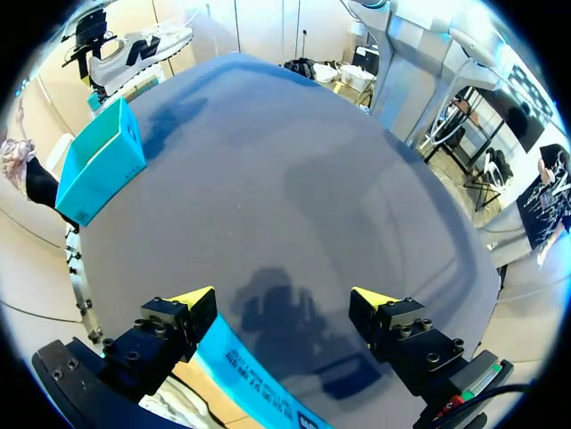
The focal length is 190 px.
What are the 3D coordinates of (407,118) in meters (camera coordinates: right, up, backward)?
(0.554, 0.451, -0.625)

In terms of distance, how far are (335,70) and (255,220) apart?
258.3cm

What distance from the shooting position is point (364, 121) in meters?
0.481

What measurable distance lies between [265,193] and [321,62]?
2.917m

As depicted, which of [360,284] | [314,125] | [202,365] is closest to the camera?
[202,365]

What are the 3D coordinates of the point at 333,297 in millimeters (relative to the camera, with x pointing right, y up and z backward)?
(85, -135, -298)

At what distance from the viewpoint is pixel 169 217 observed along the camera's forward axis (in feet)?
1.147

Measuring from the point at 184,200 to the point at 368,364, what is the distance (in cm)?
49.4

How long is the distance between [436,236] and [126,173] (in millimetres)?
808

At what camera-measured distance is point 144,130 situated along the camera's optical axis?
18.67 inches

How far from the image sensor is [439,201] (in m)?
0.380

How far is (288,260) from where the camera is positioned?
1.059 ft

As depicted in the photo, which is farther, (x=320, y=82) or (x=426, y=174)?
(x=320, y=82)

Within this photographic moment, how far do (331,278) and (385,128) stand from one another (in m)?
0.479

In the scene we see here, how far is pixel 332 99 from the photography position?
52.1cm

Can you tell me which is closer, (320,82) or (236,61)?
(236,61)

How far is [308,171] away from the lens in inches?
15.64

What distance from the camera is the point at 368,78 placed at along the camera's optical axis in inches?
65.07

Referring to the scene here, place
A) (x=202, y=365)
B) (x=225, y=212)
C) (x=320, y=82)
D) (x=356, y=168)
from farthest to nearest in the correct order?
(x=320, y=82) → (x=356, y=168) → (x=225, y=212) → (x=202, y=365)

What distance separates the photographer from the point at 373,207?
36.6 centimetres

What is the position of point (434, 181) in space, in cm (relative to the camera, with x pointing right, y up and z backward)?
(42.7, 10.5, -40.5)

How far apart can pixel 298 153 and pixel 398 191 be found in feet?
0.836

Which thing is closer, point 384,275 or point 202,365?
point 202,365
